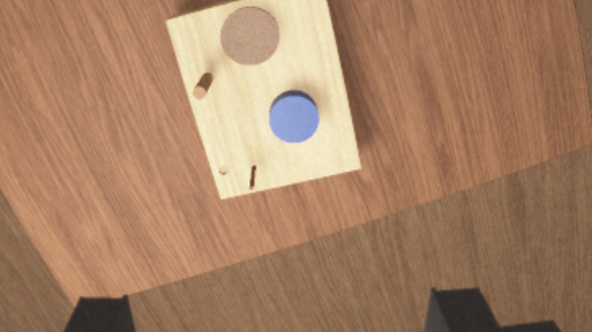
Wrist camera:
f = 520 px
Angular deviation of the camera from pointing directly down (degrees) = 24
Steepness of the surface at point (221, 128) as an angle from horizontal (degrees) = 0
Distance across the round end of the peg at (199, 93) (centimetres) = 1
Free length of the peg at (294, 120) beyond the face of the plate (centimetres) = 2
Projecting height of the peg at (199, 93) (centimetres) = 5
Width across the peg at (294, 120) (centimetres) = 5
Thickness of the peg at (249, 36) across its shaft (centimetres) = 5
